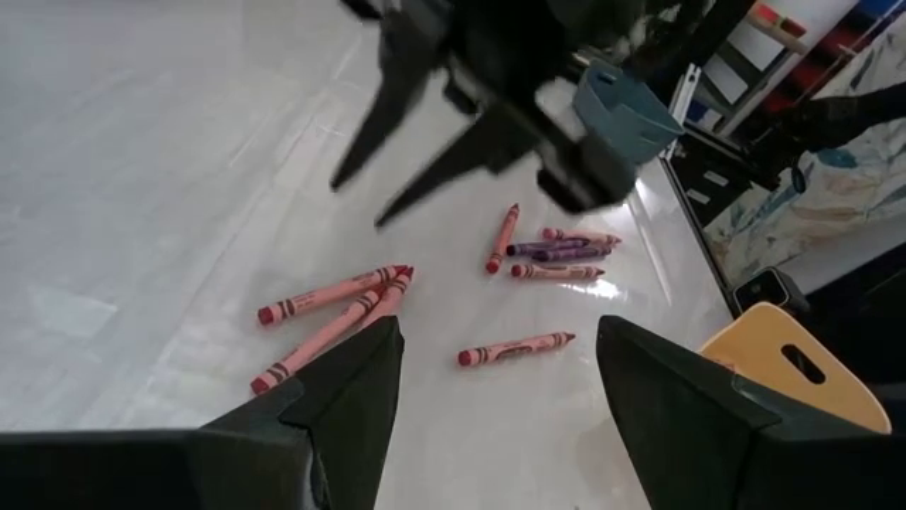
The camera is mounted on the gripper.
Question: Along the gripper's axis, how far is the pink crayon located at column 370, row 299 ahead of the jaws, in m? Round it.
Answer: 0.14 metres ahead.

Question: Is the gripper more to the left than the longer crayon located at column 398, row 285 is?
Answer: No

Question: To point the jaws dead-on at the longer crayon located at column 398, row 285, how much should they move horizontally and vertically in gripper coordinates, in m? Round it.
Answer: You'd move 0.05 metres to the left and 0.05 metres down.

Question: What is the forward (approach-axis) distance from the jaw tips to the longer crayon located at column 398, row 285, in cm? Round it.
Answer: It's 16 centimetres.

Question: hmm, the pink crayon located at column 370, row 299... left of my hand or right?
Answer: That's left.

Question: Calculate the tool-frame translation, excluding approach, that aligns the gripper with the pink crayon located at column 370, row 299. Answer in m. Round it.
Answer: Aligning the claw with the pink crayon located at column 370, row 299 in the gripper's frame takes 0.06 metres to the left and 0.05 metres down.

